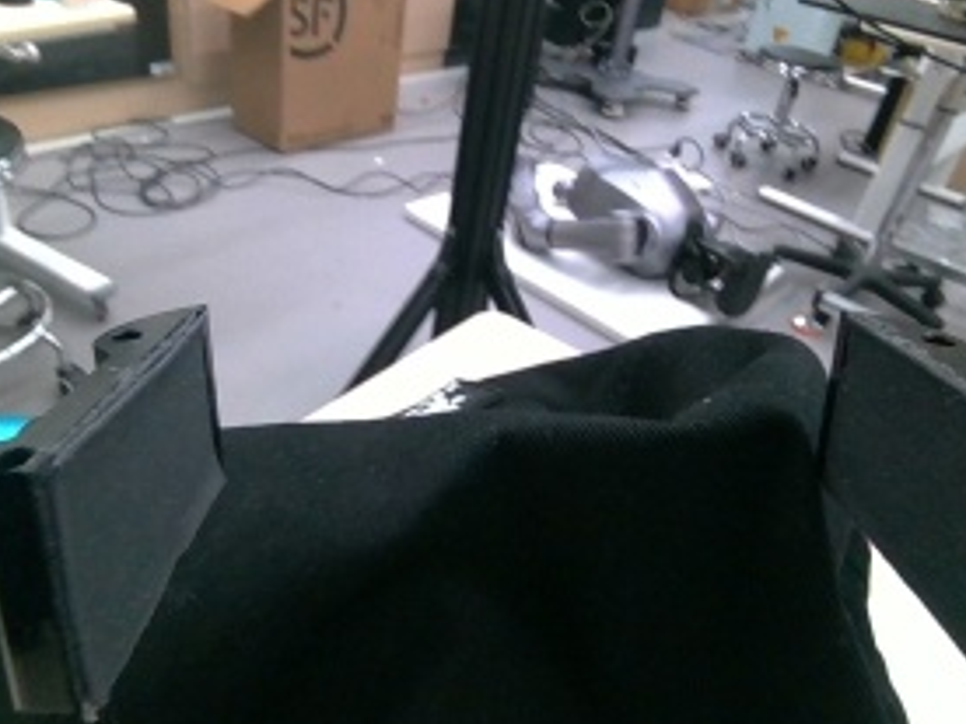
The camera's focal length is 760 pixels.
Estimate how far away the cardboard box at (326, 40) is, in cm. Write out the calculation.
True span ≈ 55.2 cm
Edge pixels: (232, 40), (400, 40)
Span in the image = 400 - 232 = 168 px
Depth = focal length × true span / span in the image = 760 × 55.2 / 168 = 249.7 cm
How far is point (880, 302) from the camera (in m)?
2.052
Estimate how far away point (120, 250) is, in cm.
183.5
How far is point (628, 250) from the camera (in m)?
1.877
